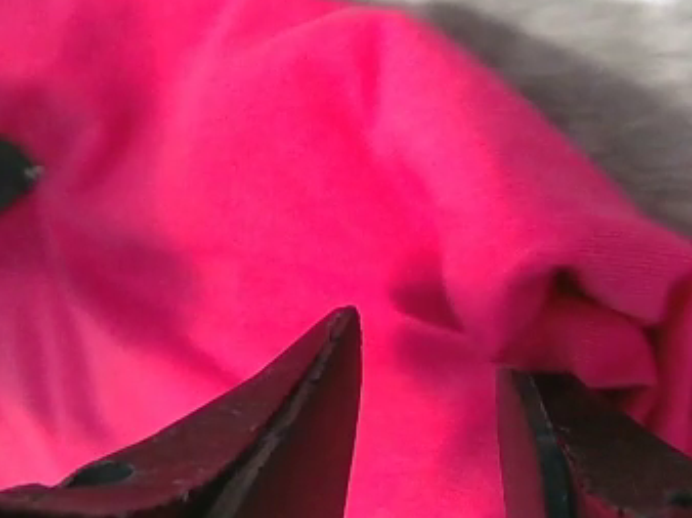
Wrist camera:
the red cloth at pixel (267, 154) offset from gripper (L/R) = Left by 31mm.
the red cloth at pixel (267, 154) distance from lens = 156mm.
